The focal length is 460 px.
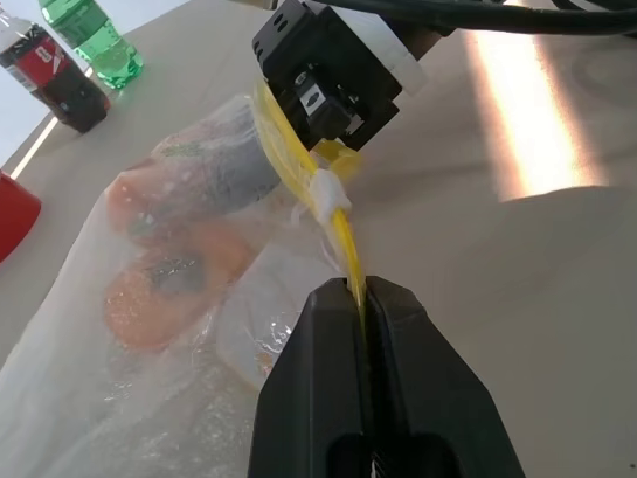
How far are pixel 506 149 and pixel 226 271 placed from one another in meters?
0.137

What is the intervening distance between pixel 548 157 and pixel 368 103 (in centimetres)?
7.9

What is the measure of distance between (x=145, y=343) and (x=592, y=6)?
0.276 m

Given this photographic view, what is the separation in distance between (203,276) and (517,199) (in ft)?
0.466

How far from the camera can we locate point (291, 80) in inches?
7.13

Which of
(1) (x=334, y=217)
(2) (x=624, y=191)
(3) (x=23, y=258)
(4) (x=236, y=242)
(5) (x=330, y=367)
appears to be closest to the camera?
(5) (x=330, y=367)

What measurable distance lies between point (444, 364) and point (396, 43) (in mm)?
127

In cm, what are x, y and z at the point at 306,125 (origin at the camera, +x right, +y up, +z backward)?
(-0.5, 4.4, -18.2)

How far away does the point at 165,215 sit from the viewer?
24.6 cm

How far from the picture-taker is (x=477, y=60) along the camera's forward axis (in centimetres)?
25.4

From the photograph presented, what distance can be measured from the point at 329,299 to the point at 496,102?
0.604 feet

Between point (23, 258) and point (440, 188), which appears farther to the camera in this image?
point (23, 258)

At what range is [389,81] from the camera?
17.5 cm

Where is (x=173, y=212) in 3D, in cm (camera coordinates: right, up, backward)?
(-7.7, 1.4, -24.5)

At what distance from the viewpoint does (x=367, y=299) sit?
0.086 meters

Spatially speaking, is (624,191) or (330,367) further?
(624,191)

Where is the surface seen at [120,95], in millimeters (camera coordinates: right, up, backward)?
(-244, 178, -567)

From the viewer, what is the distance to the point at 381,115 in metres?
0.190

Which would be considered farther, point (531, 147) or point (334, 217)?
point (531, 147)

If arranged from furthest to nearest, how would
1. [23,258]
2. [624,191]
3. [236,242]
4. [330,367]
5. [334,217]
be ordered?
[23,258], [236,242], [624,191], [334,217], [330,367]

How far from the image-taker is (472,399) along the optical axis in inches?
2.51

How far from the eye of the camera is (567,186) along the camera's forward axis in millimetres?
180

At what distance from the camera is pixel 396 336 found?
0.235ft
